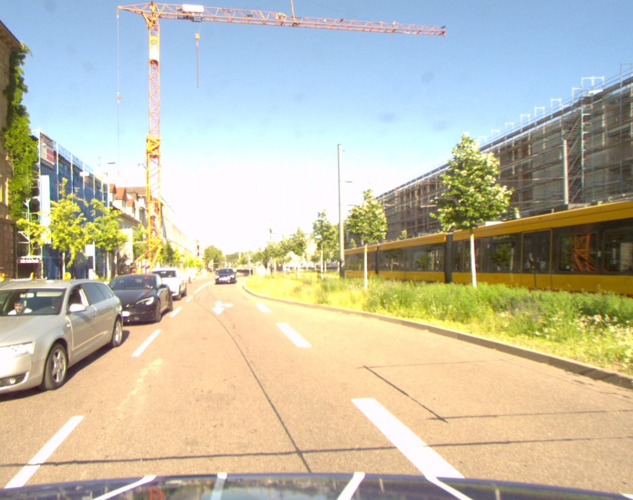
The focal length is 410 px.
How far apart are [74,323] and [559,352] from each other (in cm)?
795

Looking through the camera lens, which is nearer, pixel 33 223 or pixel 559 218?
pixel 559 218

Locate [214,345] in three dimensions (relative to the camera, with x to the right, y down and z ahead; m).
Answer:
(-2.24, 2.03, 8.37)

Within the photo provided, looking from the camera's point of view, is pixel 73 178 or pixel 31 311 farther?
pixel 73 178

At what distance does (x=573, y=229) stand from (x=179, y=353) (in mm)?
13576

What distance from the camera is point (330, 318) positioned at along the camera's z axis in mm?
12514

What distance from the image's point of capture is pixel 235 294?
22810 millimetres

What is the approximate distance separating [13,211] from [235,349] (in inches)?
800

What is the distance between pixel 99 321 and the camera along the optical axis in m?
6.35

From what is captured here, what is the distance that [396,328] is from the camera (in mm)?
10347

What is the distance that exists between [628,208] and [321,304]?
8.77 metres

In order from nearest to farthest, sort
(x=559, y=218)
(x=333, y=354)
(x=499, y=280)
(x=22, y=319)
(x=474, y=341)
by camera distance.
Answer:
(x=22, y=319) → (x=333, y=354) → (x=474, y=341) → (x=559, y=218) → (x=499, y=280)

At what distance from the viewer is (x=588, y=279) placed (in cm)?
1471

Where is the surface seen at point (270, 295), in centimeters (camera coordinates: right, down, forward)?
(-238, 222, 1968)

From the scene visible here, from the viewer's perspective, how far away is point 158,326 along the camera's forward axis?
1093 cm

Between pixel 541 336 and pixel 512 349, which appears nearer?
pixel 512 349

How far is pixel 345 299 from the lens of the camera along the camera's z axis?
15.6 meters

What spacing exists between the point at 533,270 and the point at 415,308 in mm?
7624

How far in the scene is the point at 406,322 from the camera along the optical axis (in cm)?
1095

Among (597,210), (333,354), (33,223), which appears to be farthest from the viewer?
(33,223)

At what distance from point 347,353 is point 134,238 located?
30585 millimetres

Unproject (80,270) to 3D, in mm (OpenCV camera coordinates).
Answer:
(-17482, 1448, 26917)

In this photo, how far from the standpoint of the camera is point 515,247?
1869cm
